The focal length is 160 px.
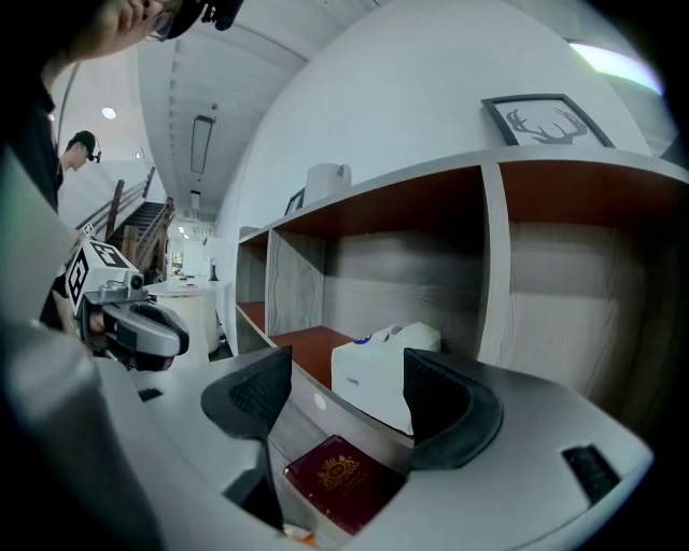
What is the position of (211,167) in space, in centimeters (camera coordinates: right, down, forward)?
(-226.5, -177.9, 201.8)

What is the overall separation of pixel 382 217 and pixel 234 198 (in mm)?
2001

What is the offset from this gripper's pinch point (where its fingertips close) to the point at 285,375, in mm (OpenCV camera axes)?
(-26, 5, -26)

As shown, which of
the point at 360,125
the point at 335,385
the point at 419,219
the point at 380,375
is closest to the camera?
the point at 380,375

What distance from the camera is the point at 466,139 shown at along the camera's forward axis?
6.64 inches

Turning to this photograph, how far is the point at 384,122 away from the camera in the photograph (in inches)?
10.47

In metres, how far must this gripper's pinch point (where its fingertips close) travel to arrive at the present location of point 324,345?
0.180

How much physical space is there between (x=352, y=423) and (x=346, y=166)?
510 millimetres

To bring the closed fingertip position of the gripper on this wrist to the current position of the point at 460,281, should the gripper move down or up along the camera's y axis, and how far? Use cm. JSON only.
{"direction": "up", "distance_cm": 4.1}

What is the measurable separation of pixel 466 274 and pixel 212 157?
3.280m

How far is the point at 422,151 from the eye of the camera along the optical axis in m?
0.218

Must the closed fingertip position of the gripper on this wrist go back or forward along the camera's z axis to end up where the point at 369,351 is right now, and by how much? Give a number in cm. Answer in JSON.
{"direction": "forward", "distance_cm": 2.8}

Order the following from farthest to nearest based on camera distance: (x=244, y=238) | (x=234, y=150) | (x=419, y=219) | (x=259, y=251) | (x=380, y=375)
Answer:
(x=234, y=150) > (x=259, y=251) > (x=244, y=238) > (x=419, y=219) > (x=380, y=375)

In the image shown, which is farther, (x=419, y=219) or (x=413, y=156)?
(x=413, y=156)

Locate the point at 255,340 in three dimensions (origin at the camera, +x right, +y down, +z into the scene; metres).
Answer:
(-0.330, 0.255, 0.534)

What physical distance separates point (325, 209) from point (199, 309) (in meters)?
1.087

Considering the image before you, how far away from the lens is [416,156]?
22.7cm

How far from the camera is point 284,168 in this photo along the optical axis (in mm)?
587

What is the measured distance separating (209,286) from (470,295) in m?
1.306

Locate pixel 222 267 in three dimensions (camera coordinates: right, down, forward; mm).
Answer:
(-1129, -41, 1296)

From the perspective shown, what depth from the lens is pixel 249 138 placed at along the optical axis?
5.238 feet

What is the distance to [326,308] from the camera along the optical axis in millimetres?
362

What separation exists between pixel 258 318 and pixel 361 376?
341mm

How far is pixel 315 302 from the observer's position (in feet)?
1.174

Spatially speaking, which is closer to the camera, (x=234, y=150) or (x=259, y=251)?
(x=259, y=251)

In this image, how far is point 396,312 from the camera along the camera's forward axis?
248mm

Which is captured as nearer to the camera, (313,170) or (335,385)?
(335,385)
